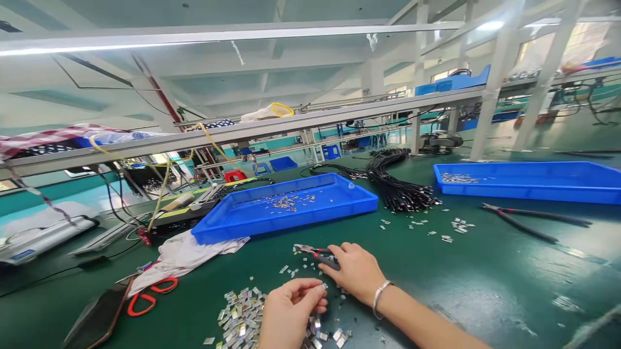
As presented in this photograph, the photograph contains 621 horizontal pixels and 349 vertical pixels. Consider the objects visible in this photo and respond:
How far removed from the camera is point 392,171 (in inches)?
40.47

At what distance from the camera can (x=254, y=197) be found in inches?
29.98

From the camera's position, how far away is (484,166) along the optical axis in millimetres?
613

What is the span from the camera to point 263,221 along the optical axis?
0.44 metres

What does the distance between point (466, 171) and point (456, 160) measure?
10.28 inches

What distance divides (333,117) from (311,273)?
0.58m

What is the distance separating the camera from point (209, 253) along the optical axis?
0.41 m

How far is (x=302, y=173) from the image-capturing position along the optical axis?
1097mm

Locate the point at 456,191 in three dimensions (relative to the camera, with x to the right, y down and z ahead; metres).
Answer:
(0.505, 0.079, 0.505)

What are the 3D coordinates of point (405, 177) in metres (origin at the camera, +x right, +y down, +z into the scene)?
(0.619, 0.027, 0.933)

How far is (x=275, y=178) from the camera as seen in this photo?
1.11 m

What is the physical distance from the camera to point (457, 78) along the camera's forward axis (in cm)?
68.1

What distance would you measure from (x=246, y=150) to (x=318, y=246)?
1.528ft

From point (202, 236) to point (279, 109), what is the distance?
52.8cm

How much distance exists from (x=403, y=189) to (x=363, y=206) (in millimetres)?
165

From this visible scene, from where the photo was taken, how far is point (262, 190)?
776 mm

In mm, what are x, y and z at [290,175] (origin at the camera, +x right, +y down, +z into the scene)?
(-103, 14, 1111)

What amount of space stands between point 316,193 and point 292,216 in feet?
0.93
